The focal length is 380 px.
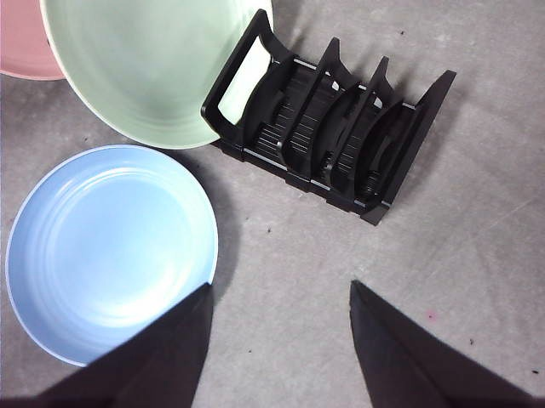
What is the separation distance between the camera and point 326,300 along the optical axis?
34.2 cm

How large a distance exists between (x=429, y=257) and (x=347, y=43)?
22.7 cm

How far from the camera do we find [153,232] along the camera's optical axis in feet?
1.20

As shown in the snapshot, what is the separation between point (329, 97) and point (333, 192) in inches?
3.72

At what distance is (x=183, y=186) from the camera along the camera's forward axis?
0.36 metres

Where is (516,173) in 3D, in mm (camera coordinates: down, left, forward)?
(-26, -215, 349)

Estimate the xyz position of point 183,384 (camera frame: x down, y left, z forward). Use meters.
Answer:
(0.045, 0.024, 0.096)

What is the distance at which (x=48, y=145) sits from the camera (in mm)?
401

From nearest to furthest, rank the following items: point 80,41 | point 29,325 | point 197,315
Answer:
1. point 197,315
2. point 80,41
3. point 29,325

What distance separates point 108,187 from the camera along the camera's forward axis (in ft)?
1.24

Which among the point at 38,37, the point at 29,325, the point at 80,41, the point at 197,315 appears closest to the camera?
the point at 197,315

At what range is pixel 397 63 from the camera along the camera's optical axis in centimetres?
38.4

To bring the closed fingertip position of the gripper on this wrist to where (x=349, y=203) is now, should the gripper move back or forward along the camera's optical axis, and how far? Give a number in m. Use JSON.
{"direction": "forward", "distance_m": 0.217}

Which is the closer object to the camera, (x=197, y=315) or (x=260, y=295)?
(x=197, y=315)

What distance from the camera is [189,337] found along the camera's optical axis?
98mm

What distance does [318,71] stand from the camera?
0.30 meters

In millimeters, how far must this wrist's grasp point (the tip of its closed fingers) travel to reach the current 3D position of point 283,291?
230

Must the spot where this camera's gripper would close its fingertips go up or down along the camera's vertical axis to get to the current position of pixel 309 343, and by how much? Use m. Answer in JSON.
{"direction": "down", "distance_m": 0.094}

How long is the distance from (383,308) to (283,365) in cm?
26.1

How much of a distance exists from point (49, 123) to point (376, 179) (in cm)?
34.0

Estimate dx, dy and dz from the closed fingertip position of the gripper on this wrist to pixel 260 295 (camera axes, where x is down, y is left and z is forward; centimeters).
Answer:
(5.5, 1.8, 22.5)

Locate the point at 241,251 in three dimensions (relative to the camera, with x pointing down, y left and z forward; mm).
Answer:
(45, 35, 359)

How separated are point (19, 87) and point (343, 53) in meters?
0.35

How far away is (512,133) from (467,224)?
98mm

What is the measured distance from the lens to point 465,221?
0.34m

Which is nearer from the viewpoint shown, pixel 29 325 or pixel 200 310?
pixel 200 310

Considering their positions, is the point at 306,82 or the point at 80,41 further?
the point at 306,82
